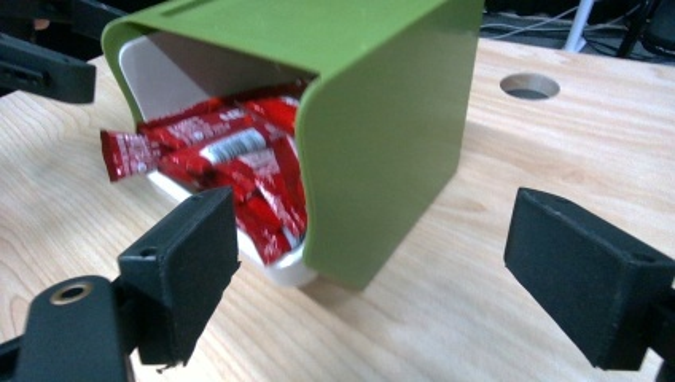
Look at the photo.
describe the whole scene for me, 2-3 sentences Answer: A green container with a white inner bin sits on a light wood-grain table, open side facing the camera and filled with red wrapped packets. Black gripper fingers come in from the left and right edges, and another dark piece of hardware is at the upper left. Behind the container there's a round hole in the tabletop, with some cables in the dark background.
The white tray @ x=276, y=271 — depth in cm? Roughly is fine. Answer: I'd estimate 14 centimetres.
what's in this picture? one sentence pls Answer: A gripper's view of a green and white bin full of red wrapped packets on a light wooden table.
